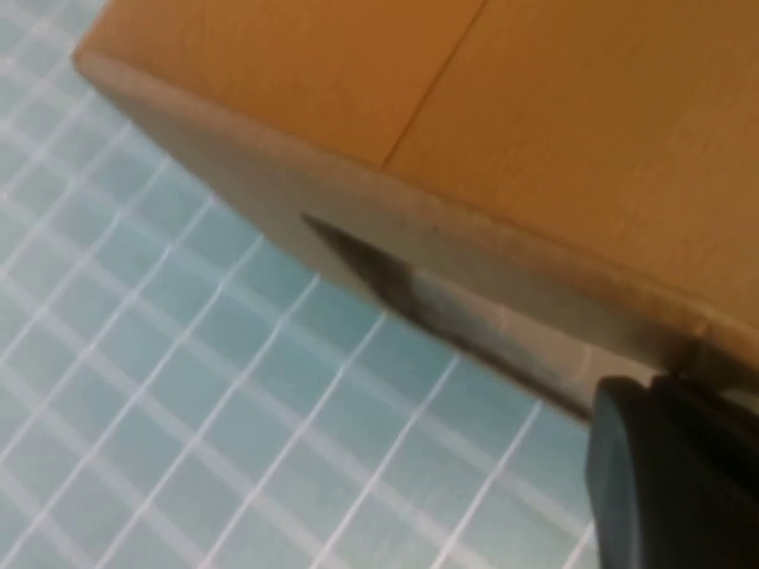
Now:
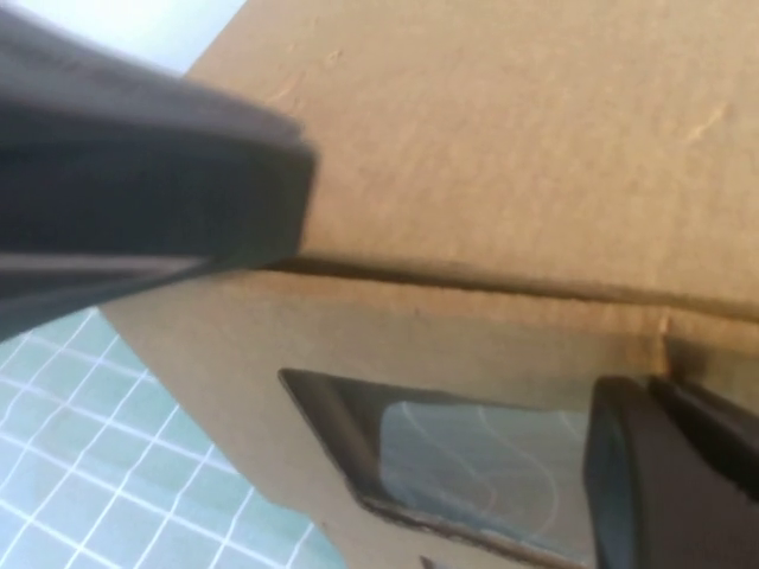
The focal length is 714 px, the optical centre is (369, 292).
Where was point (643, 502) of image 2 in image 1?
on the gripper
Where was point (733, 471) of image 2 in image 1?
on the gripper
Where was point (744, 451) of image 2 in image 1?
on the gripper
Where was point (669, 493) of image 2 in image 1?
on the gripper
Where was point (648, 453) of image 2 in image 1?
on the gripper
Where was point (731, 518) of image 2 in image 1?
on the gripper
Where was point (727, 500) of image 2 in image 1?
on the gripper
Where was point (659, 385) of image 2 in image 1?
on the gripper
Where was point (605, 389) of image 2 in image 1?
on the gripper
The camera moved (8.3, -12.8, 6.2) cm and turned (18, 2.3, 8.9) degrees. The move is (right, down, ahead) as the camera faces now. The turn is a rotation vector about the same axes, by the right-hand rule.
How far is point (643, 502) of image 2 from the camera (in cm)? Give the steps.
Same point in image 1: it moves with the camera, so can't triangulate
Depth by eye: about 7.9 cm
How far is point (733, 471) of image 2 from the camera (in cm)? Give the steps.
Same point in image 1: it moves with the camera, so can't triangulate
Depth by eye: about 8.8 cm
